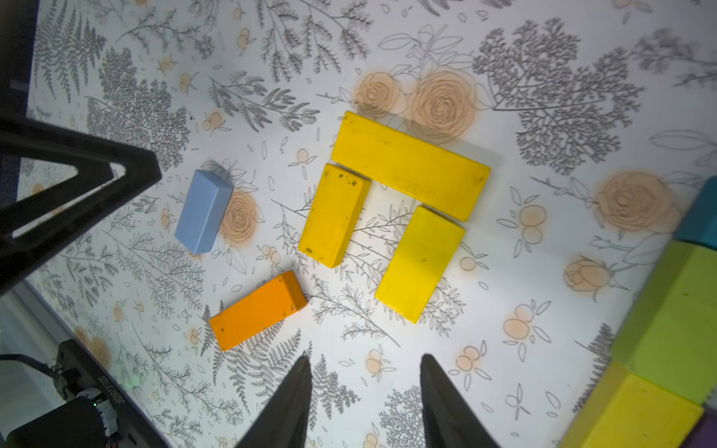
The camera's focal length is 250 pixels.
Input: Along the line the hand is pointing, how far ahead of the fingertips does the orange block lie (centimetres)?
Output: 8.0
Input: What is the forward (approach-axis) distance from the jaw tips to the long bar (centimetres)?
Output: 8.0
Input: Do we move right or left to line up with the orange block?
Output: left
